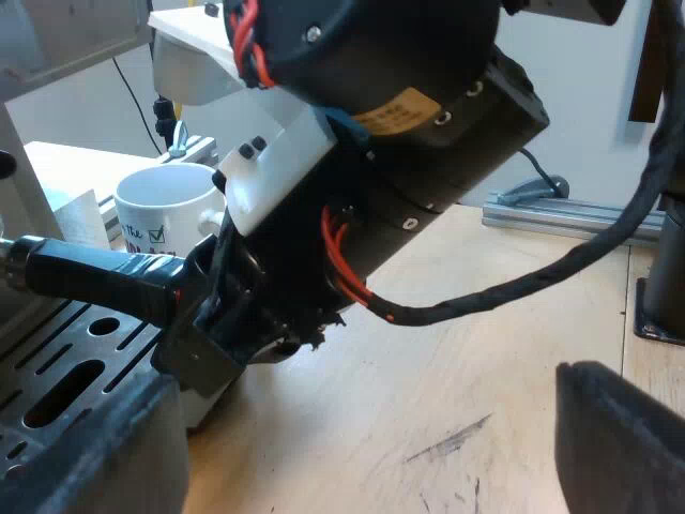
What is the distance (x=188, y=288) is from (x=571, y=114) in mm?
917

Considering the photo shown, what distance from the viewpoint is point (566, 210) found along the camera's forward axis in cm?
60.7

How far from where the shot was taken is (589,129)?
40.59 inches

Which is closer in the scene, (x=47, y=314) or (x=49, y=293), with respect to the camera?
(x=49, y=293)

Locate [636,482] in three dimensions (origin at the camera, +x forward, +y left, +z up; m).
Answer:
(0.091, -0.039, -0.029)

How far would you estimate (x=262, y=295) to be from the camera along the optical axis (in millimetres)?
224

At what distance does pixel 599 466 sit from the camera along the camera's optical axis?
101 millimetres

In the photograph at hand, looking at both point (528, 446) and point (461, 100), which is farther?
point (528, 446)

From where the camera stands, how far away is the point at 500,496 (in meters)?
0.368

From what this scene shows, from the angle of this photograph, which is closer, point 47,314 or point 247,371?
point 47,314

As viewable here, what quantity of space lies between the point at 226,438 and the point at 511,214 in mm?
347

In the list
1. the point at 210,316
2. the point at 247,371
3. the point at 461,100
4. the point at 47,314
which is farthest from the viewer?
the point at 247,371

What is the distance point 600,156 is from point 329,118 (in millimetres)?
955

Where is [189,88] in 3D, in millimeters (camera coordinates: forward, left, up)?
(230, 57, 65)

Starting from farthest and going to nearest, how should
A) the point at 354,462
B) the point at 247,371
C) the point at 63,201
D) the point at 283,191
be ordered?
the point at 63,201 > the point at 247,371 > the point at 354,462 > the point at 283,191

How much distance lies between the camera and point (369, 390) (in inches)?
17.35

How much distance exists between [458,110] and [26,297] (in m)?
0.349

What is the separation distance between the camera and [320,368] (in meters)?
0.459

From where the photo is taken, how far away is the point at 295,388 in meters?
0.444

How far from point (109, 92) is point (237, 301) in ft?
3.960

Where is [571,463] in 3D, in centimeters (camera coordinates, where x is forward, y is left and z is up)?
(11.3, -3.8, -3.3)

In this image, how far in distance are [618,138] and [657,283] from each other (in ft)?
2.005

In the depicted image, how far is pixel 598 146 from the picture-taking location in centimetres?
104.1
